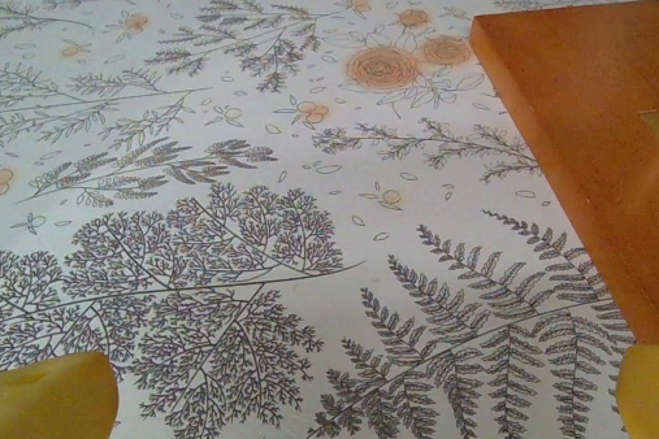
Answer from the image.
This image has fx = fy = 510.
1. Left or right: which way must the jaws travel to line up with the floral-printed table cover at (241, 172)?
Left.
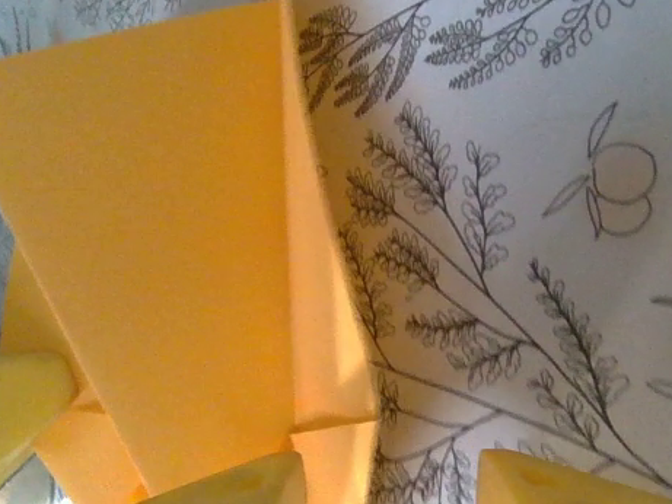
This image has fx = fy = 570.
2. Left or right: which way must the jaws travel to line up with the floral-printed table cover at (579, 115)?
Right.
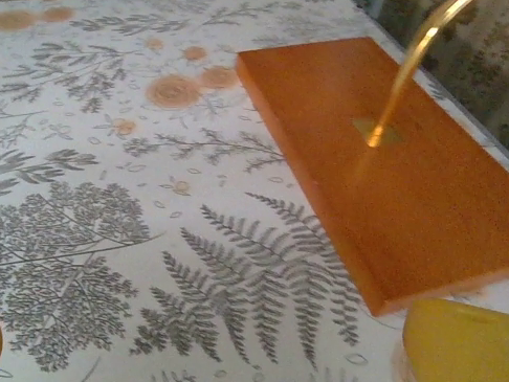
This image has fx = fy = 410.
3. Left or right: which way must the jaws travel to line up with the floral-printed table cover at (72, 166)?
Left.
